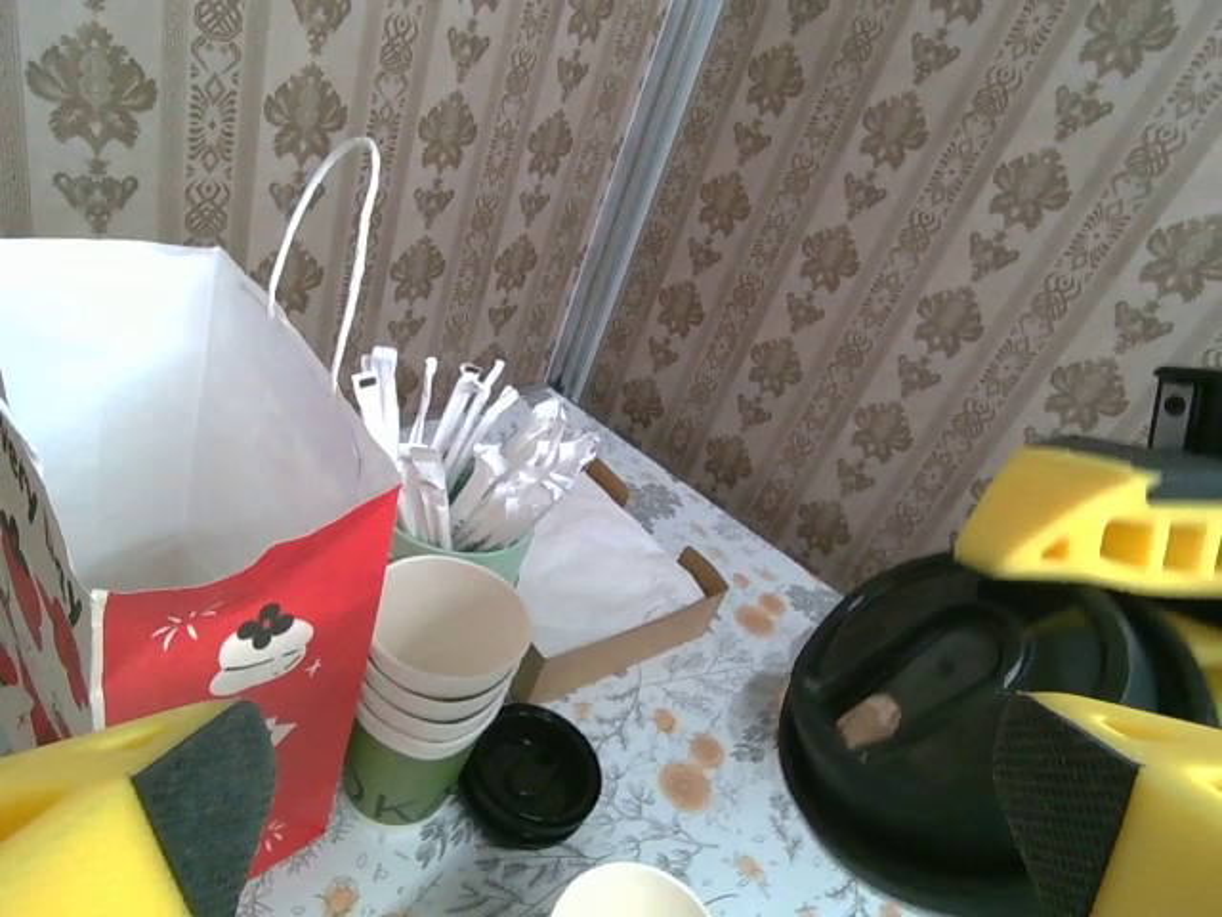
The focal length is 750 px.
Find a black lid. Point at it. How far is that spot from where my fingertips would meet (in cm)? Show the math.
Where the fingertips would meet: at (631, 732), depth ≈ 9.4 cm
Black lid: at (531, 774), depth ≈ 48.0 cm
Ahead = object depth - fingertip depth = 48.0 - 9.4 = 38.6 cm
Right of the fingertips ≈ -5.7 cm
Down from the fingertips ≈ 17.0 cm
Distance = √(ahead² + right² + down²) = √(38.6² + (-5.7)² + 17.0²) = 42.6 cm
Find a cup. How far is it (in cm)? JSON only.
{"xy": [451, 631], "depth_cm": 43.4}
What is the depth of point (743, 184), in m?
0.832
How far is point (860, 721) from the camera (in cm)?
16.1
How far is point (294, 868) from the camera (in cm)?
40.5
